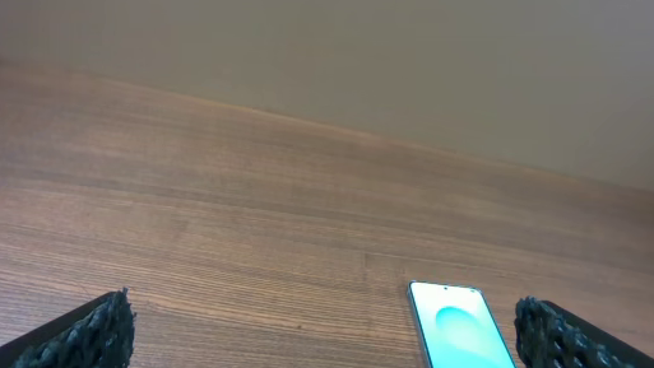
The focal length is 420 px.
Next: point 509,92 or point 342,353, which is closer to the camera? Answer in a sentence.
The closer one is point 342,353.
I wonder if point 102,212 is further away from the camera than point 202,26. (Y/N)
N
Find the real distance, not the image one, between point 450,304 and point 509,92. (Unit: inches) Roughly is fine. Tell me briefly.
Estimated: 15 in.
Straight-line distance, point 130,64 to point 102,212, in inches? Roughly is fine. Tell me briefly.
Best guess: 12 in.
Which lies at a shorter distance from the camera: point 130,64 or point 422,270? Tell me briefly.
point 422,270
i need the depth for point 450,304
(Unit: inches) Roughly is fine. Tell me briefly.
14 in from the camera.
